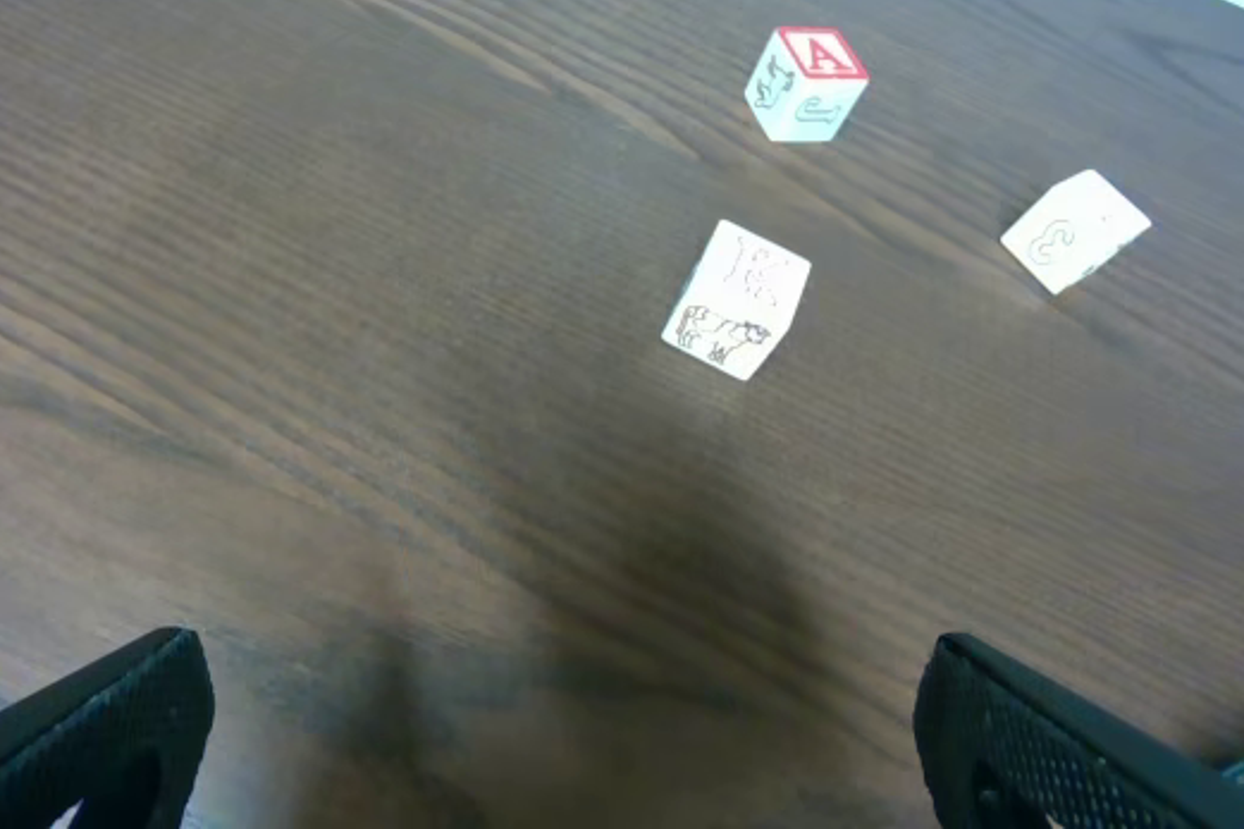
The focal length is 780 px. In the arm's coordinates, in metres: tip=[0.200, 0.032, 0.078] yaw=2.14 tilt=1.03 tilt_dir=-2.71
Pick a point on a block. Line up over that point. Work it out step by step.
Block: at (738, 299)
Going straight down, the gripper lands at: (460, 764)
Error right in the image ≈ 0.067 m
Error up in the image ≈ 0.118 m
Image right, in the arm's axes = (cos(yaw), sin(yaw)) = (cos(2.14), sin(2.14)) = (-0.539, 0.842)
Image up, in the arm's axes = (-sin(yaw), cos(yaw)) = (-0.842, -0.539)
Move = error right × image right + error up × image up = 0.067 × (-0.539, 0.842) + 0.118 × (-0.842, -0.539) = (-0.135, -0.007) m
New position = tip + move = (0.200, 0.032) + (-0.135, -0.007) = (0.065, 0.025) m
Distance to move = √((-0.135)² + (-0.007)²) = 0.135 m
Already lined up (within 0.02 m)? 0.135 ≥ 0.02, so no
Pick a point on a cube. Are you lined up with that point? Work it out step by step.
Cube: at (1085, 220)
Going straight down, the gripper lands at: (460, 764)
Error right in the image ≈ 0.211 m
Error up in the image ≈ 0.182 m
Image right, in the arm's axes = (cos(yaw), sin(yaw)) = (cos(2.14), sin(2.14)) = (-0.539, 0.842)
Image up, in the arm's axes = (-sin(yaw), cos(yaw)) = (-0.842, -0.539)
Move = error right × image right + error up × image up = 0.211 × (-0.539, 0.842) + 0.182 × (-0.842, -0.539) = (-0.267, 0.080) m
New position = tip + move = (0.200, 0.032) + (-0.267, 0.080) = (-0.067, 0.112) m
Distance to move = √((-0.267)² + 0.080²) = 0.279 m
Lined up (within 0.02 m)? 0.279 ≥ 0.02, so no
